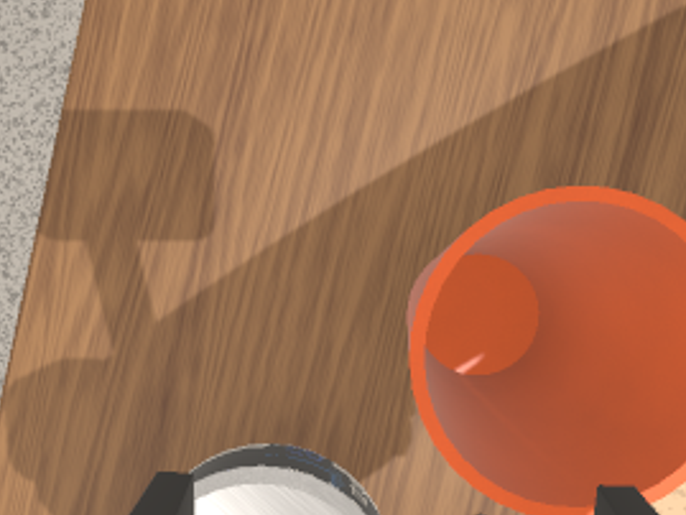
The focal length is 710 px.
What is the distance between the camera and the spot at pixel 108,294? (Unit: cm) No need to be exact. Reply in plain English.
It's 24 cm away.

Report the depth value at the spot at pixel 378,128. (Unit: cm) No need to be exact. Reply in plain English.
Depth: 24 cm.

Along the camera's optical axis, how much farther is the spot at pixel 404,434 than the cup near 577,350? (Unit: cm) No need to be exact. Reply in plain English.
Roughly 4 cm farther from the camera.

Now find how far the spot at pixel 108,294 is from the cup near 577,350. (Unit: cm) No need to be exact. Reply in plain English.
It comes to 16 cm.

What is the distance between the camera and the spot at pixel 552,263? (Unit: cm) No need to be exact. Reply in plain English.
It's about 21 cm away.

Straight-line distance, the spot at pixel 511,370 to the spot at pixel 258,276? (Unit: cm) No need to be exact. Reply in plain English.
9 cm

